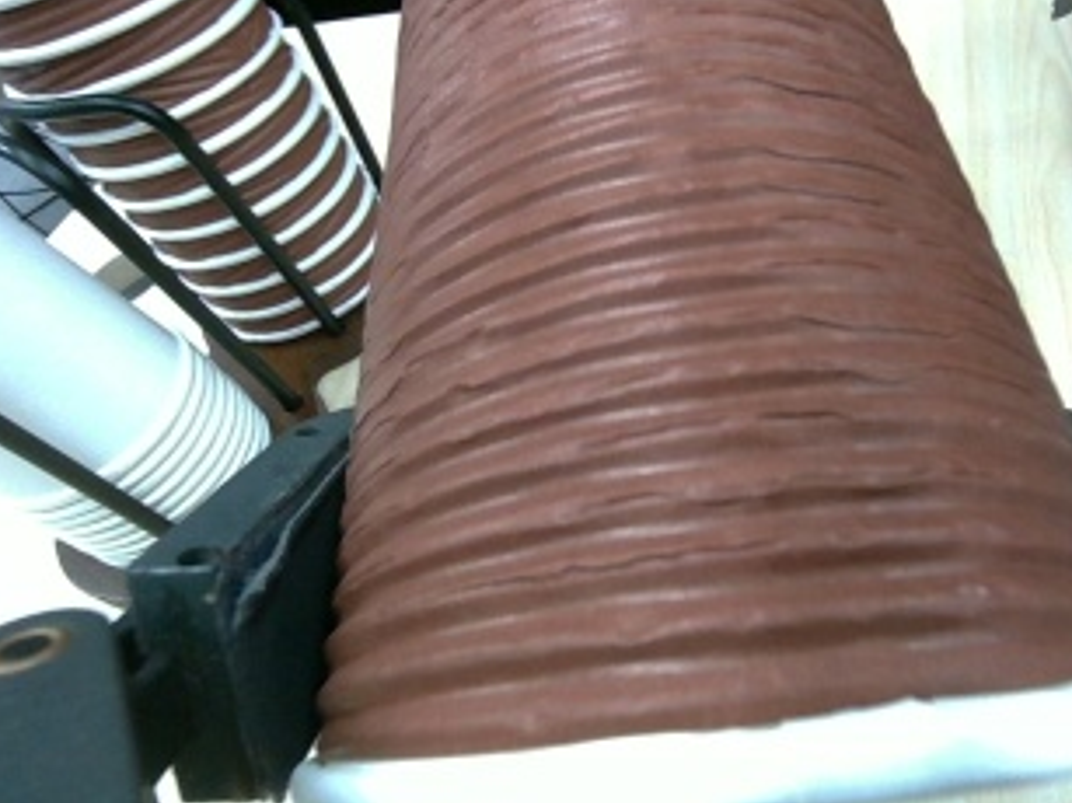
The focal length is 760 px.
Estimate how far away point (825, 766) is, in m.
0.043
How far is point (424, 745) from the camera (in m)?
0.050
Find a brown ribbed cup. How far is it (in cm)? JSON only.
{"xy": [728, 511], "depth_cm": 5.0}
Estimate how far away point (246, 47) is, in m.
0.249
